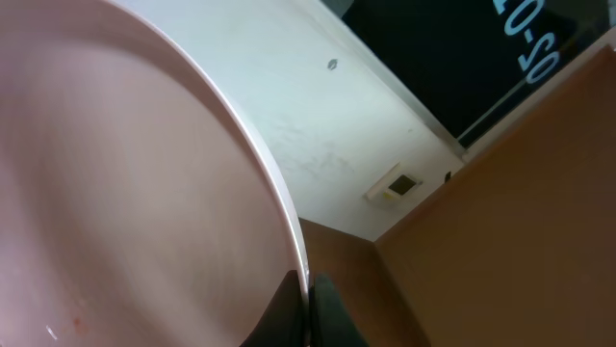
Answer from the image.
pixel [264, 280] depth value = 0.115 m
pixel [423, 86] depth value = 0.667 m
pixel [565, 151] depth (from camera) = 0.735 m
